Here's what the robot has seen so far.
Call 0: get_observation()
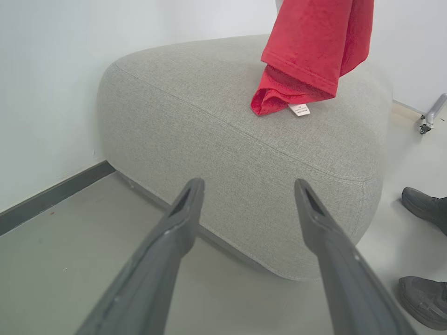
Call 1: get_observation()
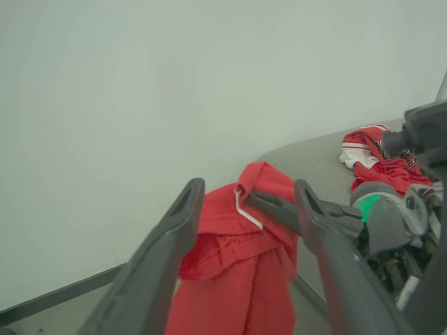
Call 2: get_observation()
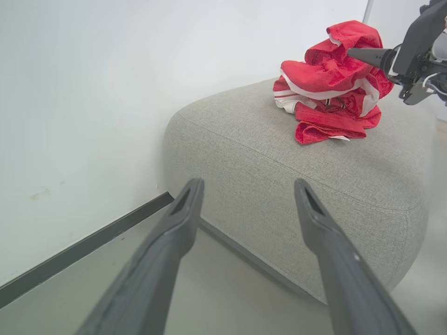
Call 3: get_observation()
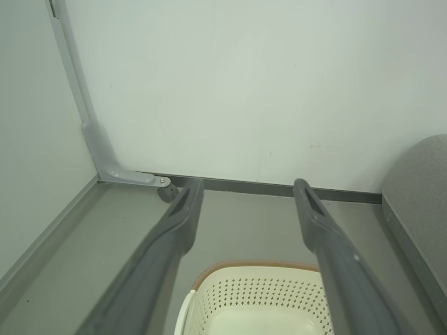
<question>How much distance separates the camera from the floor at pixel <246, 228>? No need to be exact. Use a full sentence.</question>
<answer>From the lens, the floor at pixel <246, 228> is about 661 mm away.</answer>
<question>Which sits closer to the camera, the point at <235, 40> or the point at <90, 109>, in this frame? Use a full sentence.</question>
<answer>Between the point at <235, 40> and the point at <90, 109>, the one more in the foreground is the point at <235, 40>.</answer>
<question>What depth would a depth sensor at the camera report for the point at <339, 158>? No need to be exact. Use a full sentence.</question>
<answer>The range from the camera to the point at <339, 158> is 665 mm.</answer>
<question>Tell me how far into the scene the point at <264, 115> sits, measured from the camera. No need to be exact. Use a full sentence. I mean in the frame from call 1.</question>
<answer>The depth of the point at <264, 115> is 708 mm.</answer>
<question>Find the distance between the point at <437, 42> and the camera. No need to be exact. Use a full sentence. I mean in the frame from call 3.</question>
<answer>The point at <437, 42> has a depth from the camera of 460 mm.</answer>
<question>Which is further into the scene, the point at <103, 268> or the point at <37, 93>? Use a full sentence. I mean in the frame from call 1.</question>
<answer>Out of the point at <103, 268> and the point at <37, 93>, the one further from the camera is the point at <103, 268>.</answer>
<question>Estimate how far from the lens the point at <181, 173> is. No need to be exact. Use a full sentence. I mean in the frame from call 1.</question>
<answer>The distance from the camera to the point at <181, 173> is 651 mm.</answer>
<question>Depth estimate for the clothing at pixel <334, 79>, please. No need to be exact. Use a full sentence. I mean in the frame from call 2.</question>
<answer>From the lens, the clothing at pixel <334, 79> is about 367 mm away.</answer>
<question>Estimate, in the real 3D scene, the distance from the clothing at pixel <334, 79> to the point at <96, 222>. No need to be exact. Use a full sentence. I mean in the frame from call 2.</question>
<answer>The estimated distance from the point at <96, 222> to the clothing at pixel <334, 79> is 606 mm.</answer>
